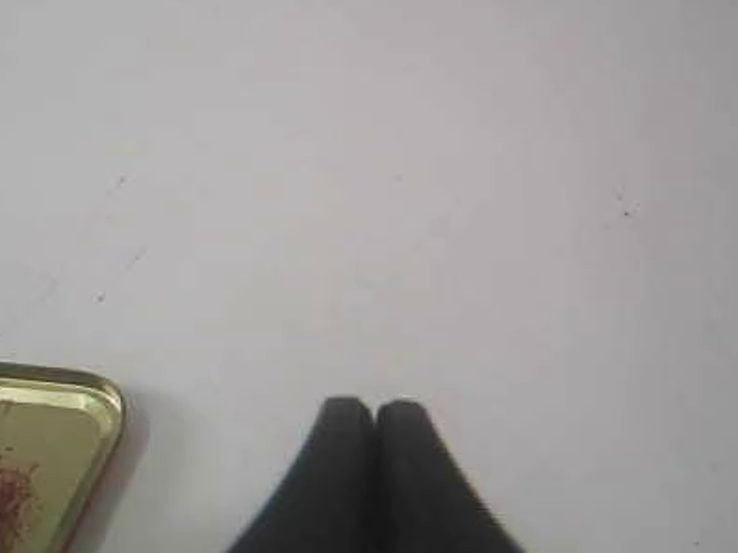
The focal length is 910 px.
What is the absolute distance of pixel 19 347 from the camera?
0.37 m

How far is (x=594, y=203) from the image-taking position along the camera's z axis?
0.42 m

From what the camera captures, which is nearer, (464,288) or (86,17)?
(464,288)

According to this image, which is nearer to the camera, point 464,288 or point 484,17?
point 464,288

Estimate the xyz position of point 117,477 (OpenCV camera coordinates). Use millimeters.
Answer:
(-86, 68, 318)

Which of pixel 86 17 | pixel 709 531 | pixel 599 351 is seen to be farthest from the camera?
pixel 86 17

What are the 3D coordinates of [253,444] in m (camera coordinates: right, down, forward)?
(-0.041, 0.059, 0.326)

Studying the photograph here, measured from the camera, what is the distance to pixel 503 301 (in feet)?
1.23

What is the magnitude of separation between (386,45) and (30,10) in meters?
0.26

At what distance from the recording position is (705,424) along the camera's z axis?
0.32 metres

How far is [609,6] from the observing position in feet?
1.90

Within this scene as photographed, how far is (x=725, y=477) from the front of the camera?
1.001 ft

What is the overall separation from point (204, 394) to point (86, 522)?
62 millimetres

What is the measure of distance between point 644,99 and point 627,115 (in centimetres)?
2.1

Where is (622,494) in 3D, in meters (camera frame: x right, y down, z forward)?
(0.082, 0.070, 0.302)

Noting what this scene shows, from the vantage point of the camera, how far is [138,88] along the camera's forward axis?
530 mm

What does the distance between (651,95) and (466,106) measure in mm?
100

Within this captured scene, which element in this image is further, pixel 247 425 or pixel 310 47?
pixel 310 47

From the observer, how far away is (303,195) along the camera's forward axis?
438mm

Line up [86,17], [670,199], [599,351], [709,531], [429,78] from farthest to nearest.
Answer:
[86,17]
[429,78]
[670,199]
[599,351]
[709,531]

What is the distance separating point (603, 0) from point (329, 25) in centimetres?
18.0

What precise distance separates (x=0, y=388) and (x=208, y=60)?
27.0 centimetres

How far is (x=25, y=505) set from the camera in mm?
309
